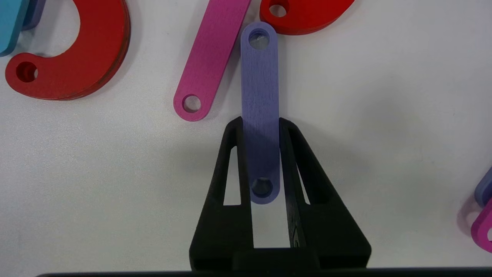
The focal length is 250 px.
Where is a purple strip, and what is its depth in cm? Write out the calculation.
Position in the image: (260, 77)
Edge pixels: (258, 21), (262, 204)
Size in the image = sqrt((262 - 258)**2 + (204 - 21)**2) = 183 px
True size ~ 8.4 cm
Distance = focal length * true size / size in the image = 250 * 8.4 / 183 = 11.5 cm
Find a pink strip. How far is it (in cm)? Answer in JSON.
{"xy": [209, 57], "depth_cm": 11.8}
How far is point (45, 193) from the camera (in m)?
0.12
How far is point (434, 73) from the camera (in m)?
0.13
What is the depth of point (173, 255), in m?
0.13
